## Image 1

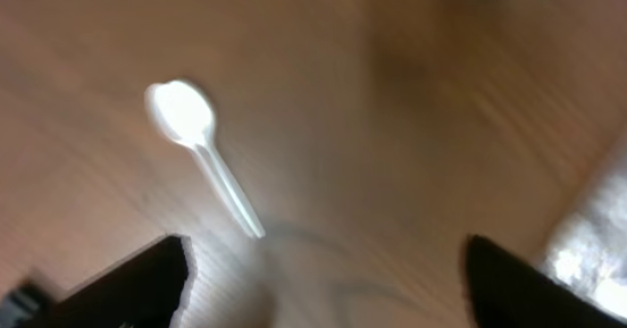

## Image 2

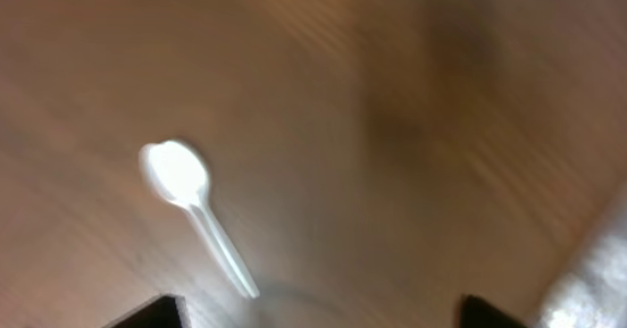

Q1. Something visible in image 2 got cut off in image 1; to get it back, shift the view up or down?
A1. Up.

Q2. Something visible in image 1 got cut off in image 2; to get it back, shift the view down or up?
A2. Down.

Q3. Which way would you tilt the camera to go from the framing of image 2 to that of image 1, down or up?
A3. Down.

